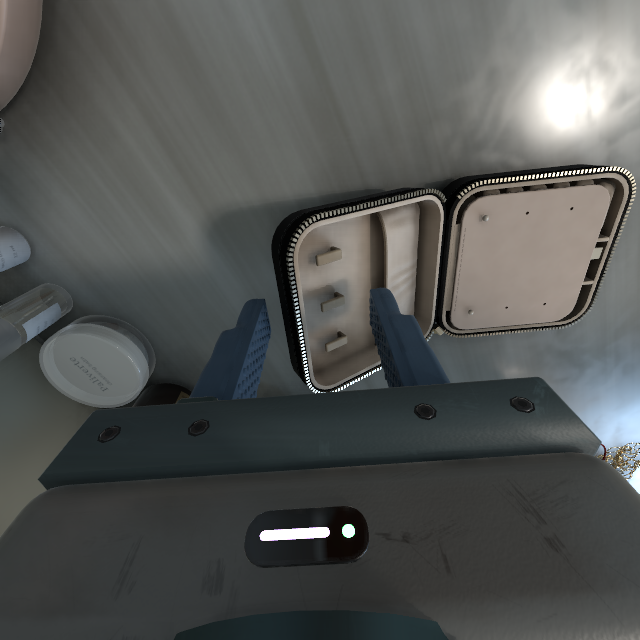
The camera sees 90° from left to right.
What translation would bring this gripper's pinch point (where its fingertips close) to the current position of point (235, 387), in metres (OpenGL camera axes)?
(-0.027, -0.027, 0.061)

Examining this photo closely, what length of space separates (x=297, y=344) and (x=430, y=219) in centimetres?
10.5

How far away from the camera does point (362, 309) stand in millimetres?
195

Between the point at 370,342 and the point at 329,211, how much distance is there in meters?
0.100

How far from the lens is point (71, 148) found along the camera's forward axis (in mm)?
182

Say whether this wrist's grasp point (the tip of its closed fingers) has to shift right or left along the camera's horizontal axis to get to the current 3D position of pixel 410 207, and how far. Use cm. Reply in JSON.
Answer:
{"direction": "right", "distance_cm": 5.2}

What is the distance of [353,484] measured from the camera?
5.6 centimetres

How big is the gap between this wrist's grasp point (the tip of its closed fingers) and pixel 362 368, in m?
0.051

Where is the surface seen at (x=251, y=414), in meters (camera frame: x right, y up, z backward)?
(-0.016, -0.022, -0.073)

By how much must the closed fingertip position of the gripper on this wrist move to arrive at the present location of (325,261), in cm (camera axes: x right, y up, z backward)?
(0.3, 2.4, 0.7)

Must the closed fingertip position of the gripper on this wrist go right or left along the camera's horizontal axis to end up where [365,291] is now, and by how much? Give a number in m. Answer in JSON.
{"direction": "right", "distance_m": 0.028}

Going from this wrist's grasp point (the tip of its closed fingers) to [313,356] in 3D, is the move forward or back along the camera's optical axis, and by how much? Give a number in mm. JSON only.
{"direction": "forward", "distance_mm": 24}

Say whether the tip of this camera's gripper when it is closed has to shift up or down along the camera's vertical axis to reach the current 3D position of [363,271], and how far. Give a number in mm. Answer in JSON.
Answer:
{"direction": "up", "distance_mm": 23}

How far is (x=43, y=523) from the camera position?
0.055 meters

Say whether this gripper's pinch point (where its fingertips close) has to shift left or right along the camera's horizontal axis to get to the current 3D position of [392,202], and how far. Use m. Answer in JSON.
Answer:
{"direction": "right", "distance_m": 0.036}

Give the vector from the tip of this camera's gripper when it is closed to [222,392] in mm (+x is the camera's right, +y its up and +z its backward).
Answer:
(-30, -28, 64)

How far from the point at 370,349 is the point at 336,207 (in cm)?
9.8

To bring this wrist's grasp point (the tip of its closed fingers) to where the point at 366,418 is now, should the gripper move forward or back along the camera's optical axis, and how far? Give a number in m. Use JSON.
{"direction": "back", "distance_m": 0.095}

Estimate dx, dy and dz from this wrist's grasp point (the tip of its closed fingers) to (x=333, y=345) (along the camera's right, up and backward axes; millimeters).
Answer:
(8, -19, -18)

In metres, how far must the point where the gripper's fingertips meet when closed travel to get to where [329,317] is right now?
0.020
